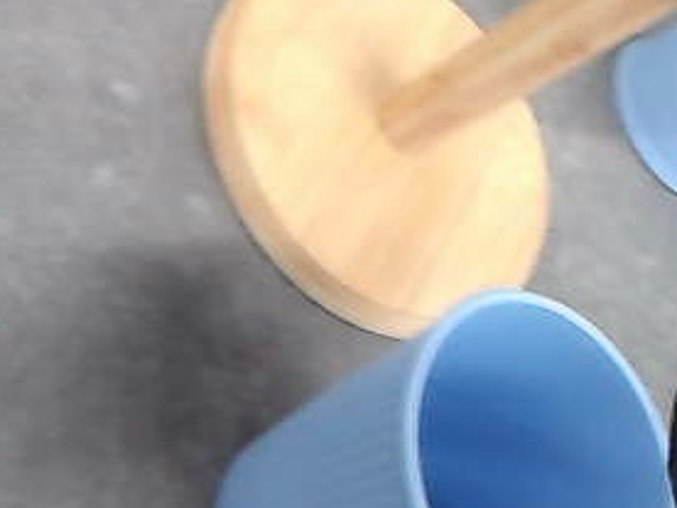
Between the open cup seen at (452, 489) and the point at (661, 305), the one that comes first in depth is the open cup seen at (452, 489).
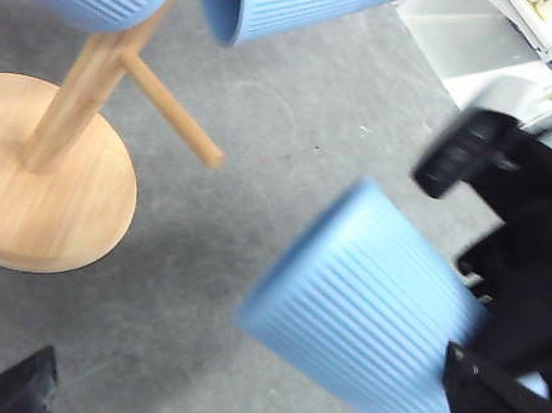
Between the point at (33, 194) and the point at (378, 254), the one that comes first in depth is the point at (378, 254).
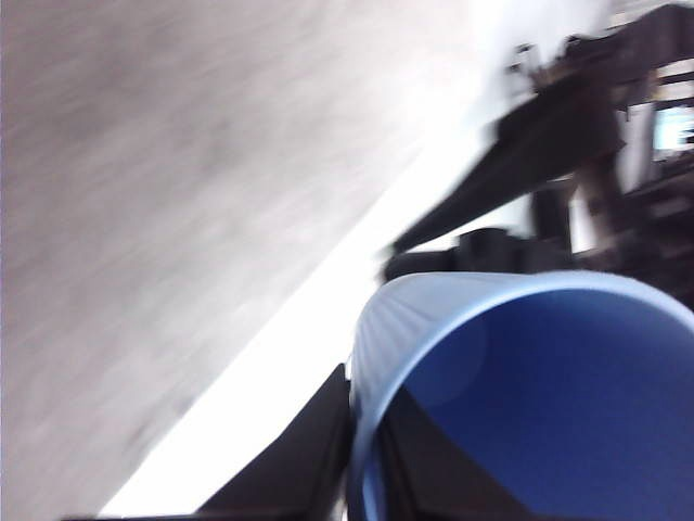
Between the point at (35, 272) and the light-blue ribbed cup seen at (519, 401), the one that comes first in depth is the light-blue ribbed cup seen at (519, 401).
